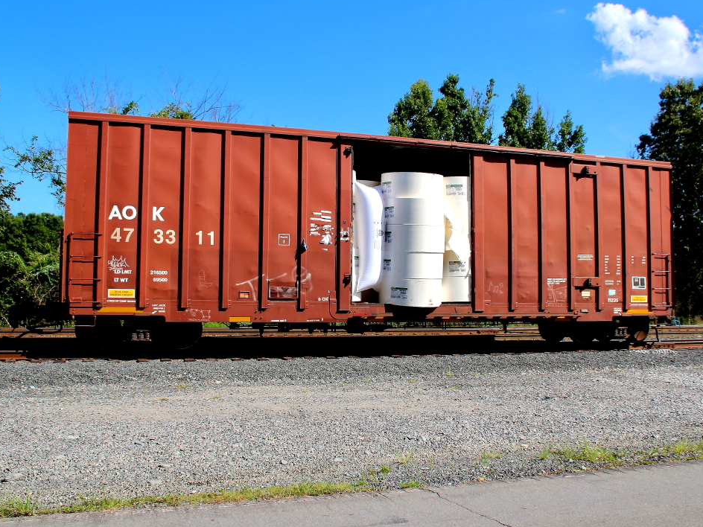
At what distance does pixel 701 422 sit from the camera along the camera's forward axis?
6555 mm

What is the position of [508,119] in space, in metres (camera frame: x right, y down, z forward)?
(7.25, -6.67, 26.04)

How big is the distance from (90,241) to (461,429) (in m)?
7.16

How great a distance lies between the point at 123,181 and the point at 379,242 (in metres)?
4.69

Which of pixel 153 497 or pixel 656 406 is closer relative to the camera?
pixel 153 497

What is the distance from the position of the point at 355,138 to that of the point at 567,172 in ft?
15.6

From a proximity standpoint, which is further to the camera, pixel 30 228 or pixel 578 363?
pixel 30 228

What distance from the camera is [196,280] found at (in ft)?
33.4

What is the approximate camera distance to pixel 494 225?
11482mm

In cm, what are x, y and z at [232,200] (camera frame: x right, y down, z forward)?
(-215, -114, 1034)

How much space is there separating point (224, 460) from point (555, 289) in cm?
877

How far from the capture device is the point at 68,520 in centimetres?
375

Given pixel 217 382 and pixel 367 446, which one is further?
pixel 217 382

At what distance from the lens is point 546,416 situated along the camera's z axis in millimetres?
6685

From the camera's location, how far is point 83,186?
990 cm

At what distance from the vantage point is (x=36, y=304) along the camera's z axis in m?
10.9

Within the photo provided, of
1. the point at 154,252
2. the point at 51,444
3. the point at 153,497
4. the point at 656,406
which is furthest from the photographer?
the point at 154,252

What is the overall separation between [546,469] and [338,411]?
267 centimetres

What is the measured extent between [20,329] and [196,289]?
7.53 m

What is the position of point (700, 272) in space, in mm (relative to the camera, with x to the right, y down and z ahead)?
(15311, 373, 24601)

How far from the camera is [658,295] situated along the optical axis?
1263 cm

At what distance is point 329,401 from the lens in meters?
7.35

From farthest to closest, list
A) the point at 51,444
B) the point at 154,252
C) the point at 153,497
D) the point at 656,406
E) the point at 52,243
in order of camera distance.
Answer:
the point at 52,243 → the point at 154,252 → the point at 656,406 → the point at 51,444 → the point at 153,497
